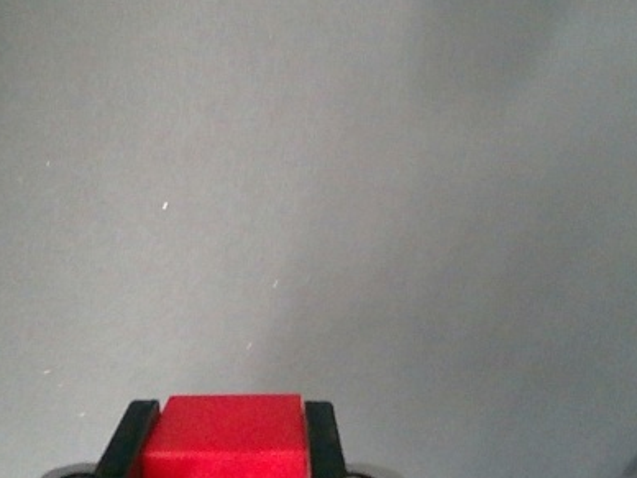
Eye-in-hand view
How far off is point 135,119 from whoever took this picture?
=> ~0.295 metres.
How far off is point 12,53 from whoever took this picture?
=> ~0.286 metres.
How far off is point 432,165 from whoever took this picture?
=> ~0.293 metres.
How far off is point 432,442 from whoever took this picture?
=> ~0.363 metres.
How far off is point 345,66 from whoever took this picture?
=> ~0.277 metres.
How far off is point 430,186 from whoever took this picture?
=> ~0.298 metres.
